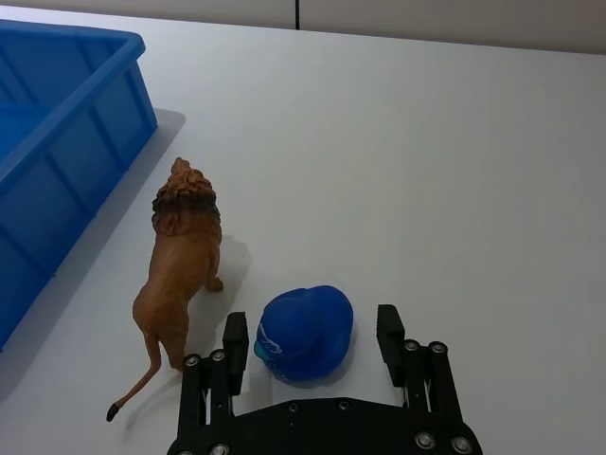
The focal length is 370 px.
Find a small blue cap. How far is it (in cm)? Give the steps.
Pixel: (305, 332)
Edges: (257, 334), (351, 334)
Apparent size = 351 - 257 = 94 px
Actual size ≈ 4.7 cm
Depth = focal length × actual size / apparent size = 370 × 4.7 / 94 = 18.5 cm
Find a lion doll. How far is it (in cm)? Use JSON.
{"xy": [181, 270], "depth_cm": 17.5}
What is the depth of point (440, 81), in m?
0.36
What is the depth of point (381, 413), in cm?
10.8
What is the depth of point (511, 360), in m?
0.19
